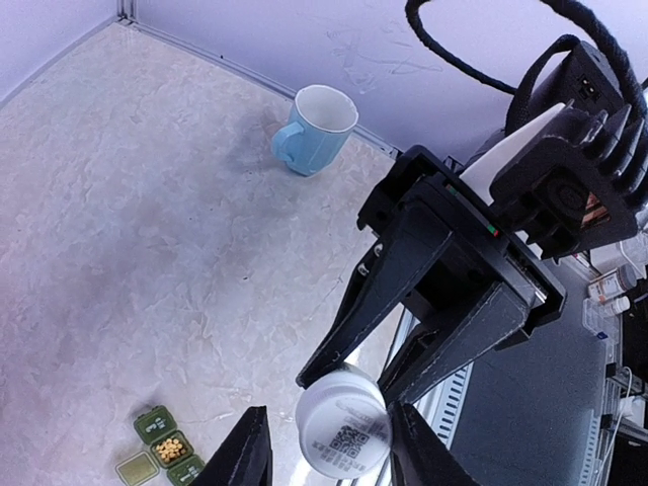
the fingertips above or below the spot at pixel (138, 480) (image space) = above
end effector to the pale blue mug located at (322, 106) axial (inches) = 16.3
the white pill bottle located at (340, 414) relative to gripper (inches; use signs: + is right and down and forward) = +0.1, -0.2, -0.1
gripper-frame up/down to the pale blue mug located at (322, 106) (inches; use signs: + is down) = -2.0
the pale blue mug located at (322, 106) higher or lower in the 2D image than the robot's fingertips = higher
